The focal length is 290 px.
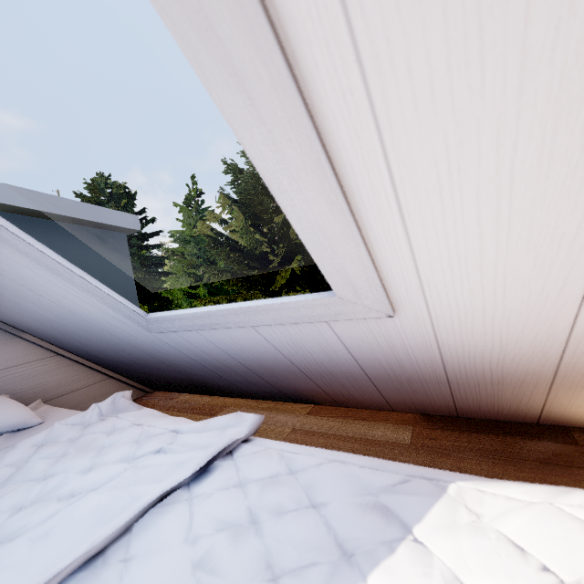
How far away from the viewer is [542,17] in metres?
0.24

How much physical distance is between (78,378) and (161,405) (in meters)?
0.48

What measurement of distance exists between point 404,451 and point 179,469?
721 millimetres

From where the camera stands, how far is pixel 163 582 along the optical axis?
1.28 ft

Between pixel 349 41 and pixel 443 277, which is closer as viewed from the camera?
pixel 349 41

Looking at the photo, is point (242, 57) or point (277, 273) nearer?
point (242, 57)

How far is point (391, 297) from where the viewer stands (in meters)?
0.60

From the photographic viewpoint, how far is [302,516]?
0.46 metres

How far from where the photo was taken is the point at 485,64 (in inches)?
10.7

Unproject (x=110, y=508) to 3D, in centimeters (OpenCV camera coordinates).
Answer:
(-33, 39, 53)

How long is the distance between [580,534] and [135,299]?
2.19 metres

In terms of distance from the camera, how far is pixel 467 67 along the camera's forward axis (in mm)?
277

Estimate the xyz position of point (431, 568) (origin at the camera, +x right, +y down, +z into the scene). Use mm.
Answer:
(170, 339, 357)

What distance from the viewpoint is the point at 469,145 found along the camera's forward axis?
1.09 feet

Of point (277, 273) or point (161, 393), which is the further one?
point (277, 273)

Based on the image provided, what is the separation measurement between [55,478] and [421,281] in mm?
895

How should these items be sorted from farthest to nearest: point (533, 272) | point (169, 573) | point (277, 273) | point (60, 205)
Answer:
point (277, 273)
point (60, 205)
point (533, 272)
point (169, 573)

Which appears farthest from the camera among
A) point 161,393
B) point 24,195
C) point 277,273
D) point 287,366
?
point 277,273

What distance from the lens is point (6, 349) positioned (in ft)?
4.65

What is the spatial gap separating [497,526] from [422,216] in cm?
44

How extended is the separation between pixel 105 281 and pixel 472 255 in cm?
202

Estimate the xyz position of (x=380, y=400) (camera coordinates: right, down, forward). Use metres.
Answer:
(0.35, 0.42, 1.15)

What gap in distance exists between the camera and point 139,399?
75.0 inches
